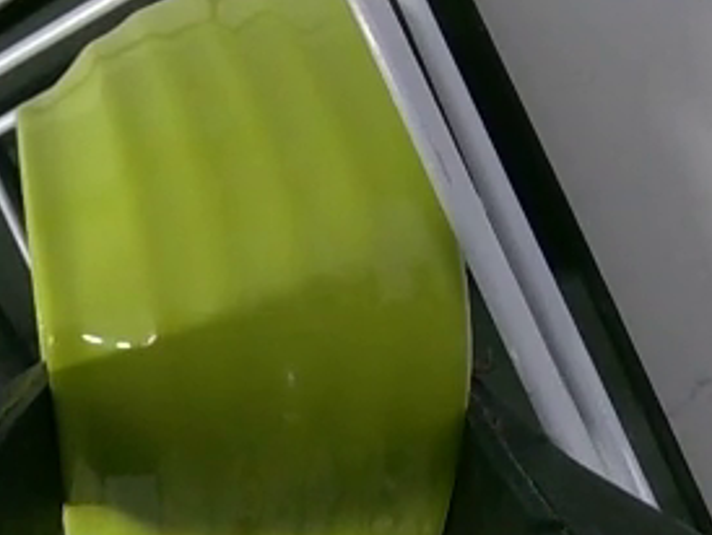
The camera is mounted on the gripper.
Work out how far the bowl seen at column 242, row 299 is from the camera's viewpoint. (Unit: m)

0.123 metres

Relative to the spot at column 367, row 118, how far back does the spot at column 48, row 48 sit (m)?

0.104 metres

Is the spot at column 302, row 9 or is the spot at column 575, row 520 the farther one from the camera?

The spot at column 302, row 9

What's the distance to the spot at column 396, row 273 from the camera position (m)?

0.125 metres

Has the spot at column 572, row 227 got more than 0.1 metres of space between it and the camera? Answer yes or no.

Yes

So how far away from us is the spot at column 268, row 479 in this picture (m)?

0.129 metres

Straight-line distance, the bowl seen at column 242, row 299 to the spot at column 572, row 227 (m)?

0.114 metres

